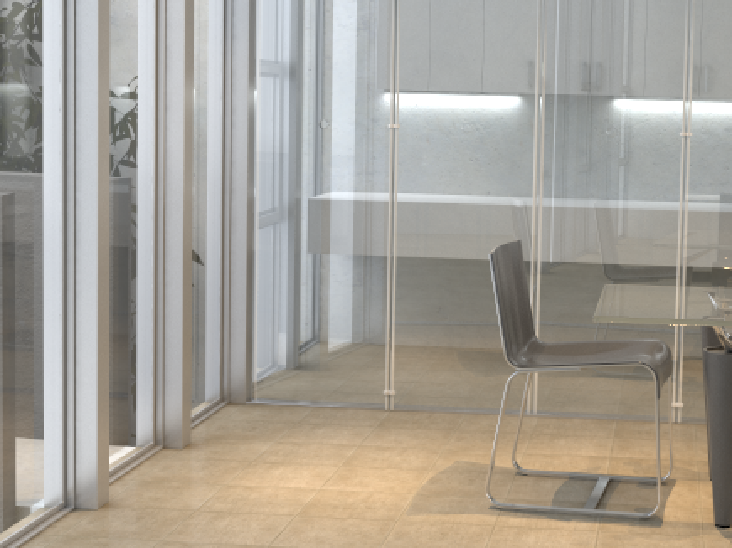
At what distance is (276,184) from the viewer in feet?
23.1

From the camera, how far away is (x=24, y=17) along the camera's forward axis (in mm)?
4881

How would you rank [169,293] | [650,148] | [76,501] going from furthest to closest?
[650,148] → [169,293] → [76,501]

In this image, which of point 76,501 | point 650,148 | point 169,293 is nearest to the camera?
point 76,501

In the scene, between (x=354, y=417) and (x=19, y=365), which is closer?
(x=19, y=365)

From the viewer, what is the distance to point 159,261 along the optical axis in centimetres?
618

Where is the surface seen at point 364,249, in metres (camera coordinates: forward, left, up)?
(6.95, 0.00, 0.11)

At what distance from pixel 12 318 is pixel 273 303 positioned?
7.55 ft

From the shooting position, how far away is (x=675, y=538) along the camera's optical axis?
4982mm

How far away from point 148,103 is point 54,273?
108 cm

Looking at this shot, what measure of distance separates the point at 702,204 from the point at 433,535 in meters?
2.35

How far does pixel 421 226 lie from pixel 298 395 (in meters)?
1.00

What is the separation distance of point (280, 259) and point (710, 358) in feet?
8.58

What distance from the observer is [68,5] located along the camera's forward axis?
5.17 m

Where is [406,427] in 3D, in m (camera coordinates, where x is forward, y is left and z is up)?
(6.65, -0.18, -0.68)

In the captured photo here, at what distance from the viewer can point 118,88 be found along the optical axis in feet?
18.7

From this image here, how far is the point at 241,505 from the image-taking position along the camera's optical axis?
5425 mm

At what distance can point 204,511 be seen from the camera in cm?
534

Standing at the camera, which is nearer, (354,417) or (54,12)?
(54,12)

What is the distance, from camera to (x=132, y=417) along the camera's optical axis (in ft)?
19.7

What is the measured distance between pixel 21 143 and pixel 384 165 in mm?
2300

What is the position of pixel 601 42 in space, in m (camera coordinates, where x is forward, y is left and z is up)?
(6.64, -1.06, 1.05)

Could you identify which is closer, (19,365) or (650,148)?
(19,365)
